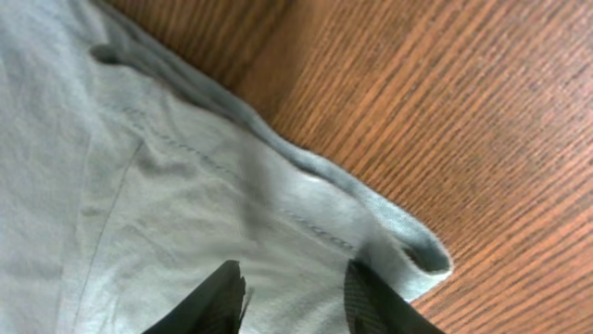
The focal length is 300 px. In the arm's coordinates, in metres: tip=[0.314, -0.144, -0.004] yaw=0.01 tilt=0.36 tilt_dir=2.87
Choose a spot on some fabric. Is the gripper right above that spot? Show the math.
Fabric: at (157, 186)
Going straight down, the gripper lands at: (299, 266)
Gap right in the image ~ -0.056 m
Gap up in the image ~ 0.021 m
Image right, in the arm's axes = (cos(yaw), sin(yaw)) = (cos(0.01), sin(0.01)) = (1.000, 0.010)
Image up, in the arm's axes = (-sin(yaw), cos(yaw)) = (-0.010, 1.000)
Move = gap right * image right + gap up * image up = -0.056 * (1.000, 0.010) + 0.021 * (-0.010, 1.000) = (-0.056, 0.020) m
Goal = tip + move = (0.314, -0.144) + (-0.056, 0.020) = (0.258, -0.124) m
Length of the move = sqrt((-0.056)**2 + 0.020**2) = 0.059 m
Lined up (within 0.02 m)? 0.059 >= 0.02, so no
